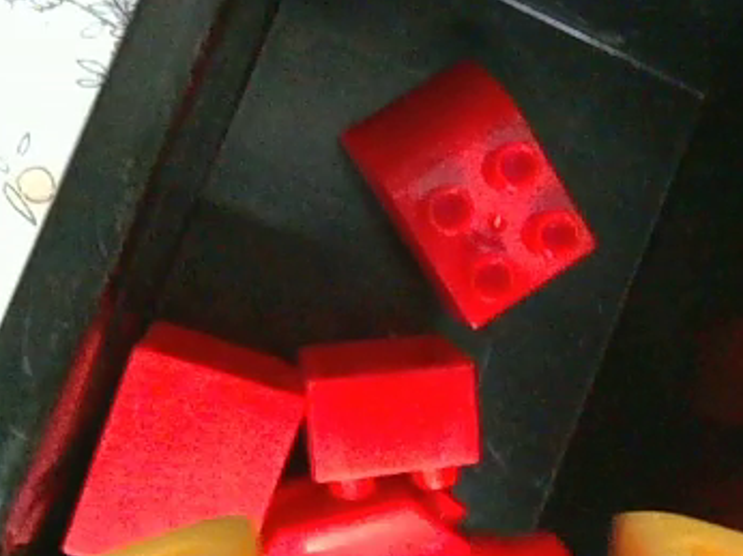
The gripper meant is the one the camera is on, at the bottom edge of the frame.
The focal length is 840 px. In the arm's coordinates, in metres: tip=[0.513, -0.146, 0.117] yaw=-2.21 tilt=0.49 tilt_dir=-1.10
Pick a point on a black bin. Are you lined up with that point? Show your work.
Black bin: at (162, 52)
Spot straight below the gripper: (363, 431)
Gap right in the picture ~ -0.030 m
Gap up in the picture ~ 0.059 m
Picture right, in the arm's axes = (cos(yaw), sin(yaw)) = (cos(-2.21), sin(-2.21)) = (-0.597, -0.803)
Picture up, in the arm's axes = (-sin(yaw), cos(yaw)) = (0.803, -0.597)
Move = gap right * picture right + gap up * picture up = -0.030 * (-0.597, -0.803) + 0.059 * (0.803, -0.597) = (0.065, -0.011) m
Goal = tip + move = (0.513, -0.146) + (0.065, -0.011) = (0.578, -0.157) m
Length of the move = sqrt(0.065**2 + (-0.011)**2) = 0.066 m
Lined up (within 0.02 m)? 0.066 >= 0.02, so no
